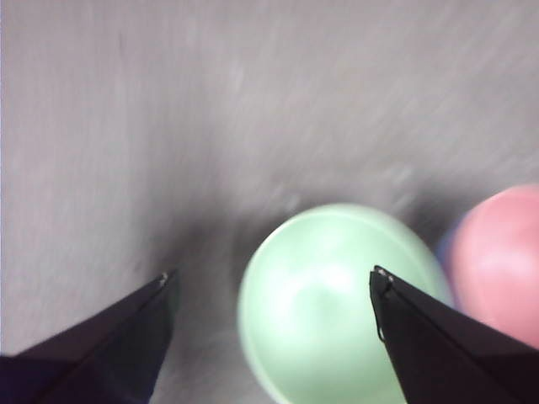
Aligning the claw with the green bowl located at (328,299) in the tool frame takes 5 cm right and 12 cm down.
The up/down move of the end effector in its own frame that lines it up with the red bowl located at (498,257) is 8 cm down.
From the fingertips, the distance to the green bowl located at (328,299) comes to 21 cm.
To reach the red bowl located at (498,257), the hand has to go right.
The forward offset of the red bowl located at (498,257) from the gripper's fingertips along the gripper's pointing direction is 17 cm.
